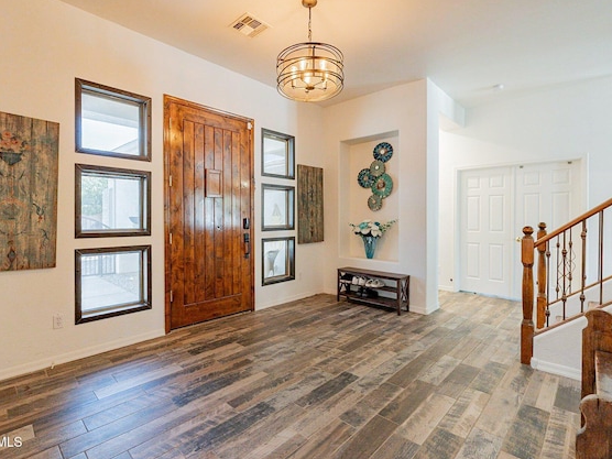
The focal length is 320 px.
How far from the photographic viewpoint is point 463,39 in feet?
11.0

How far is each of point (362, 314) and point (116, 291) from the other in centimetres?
291

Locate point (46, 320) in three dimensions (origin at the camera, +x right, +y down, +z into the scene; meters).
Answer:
(-2.18, 0.77, 2.63)

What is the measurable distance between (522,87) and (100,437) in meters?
6.00

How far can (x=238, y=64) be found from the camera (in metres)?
3.85

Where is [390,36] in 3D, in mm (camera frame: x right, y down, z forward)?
(855, -1964, 3299)

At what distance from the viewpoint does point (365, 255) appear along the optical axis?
5.14 m

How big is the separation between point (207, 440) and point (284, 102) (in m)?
4.25

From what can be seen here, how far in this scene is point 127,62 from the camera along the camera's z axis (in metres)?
3.10

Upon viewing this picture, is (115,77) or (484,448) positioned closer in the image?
(484,448)

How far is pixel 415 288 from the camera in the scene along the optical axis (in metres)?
4.39

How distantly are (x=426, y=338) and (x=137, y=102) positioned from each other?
12.8 ft

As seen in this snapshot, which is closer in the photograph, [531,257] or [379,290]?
[531,257]

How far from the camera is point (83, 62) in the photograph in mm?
2809

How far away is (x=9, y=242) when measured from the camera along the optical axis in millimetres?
2415

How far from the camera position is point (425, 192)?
4.30 metres

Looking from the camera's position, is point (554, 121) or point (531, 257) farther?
point (554, 121)

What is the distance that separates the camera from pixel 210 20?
117 inches

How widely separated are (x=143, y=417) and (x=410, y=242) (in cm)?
360

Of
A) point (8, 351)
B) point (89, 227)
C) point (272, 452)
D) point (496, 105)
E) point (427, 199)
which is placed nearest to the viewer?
point (272, 452)

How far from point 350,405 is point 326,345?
1024mm

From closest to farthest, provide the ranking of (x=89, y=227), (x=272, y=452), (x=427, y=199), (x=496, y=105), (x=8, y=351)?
(x=272, y=452) < (x=8, y=351) < (x=89, y=227) < (x=427, y=199) < (x=496, y=105)

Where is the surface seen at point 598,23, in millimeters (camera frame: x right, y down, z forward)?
(2749, -1939, 3118)
